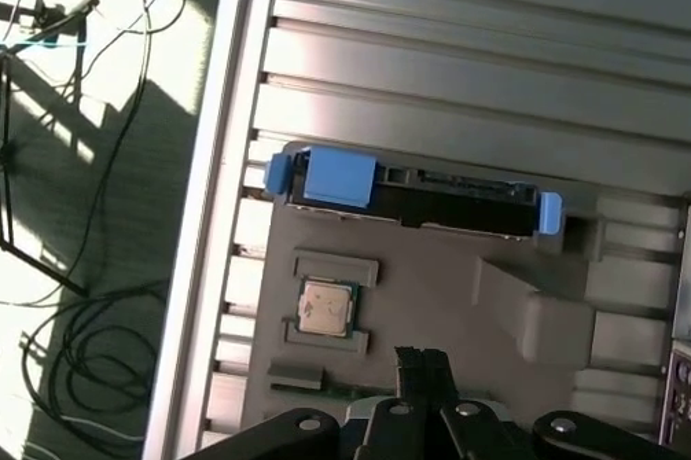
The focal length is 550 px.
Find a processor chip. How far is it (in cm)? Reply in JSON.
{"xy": [327, 308], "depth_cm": 35.1}
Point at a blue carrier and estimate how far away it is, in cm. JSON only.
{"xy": [341, 177], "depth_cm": 21.5}
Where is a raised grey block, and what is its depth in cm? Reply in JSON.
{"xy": [539, 311], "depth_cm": 23.0}
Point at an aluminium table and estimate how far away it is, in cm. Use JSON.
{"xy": [518, 10], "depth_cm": 38.4}
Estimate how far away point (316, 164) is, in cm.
21.4
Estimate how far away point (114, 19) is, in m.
1.207
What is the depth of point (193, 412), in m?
0.366
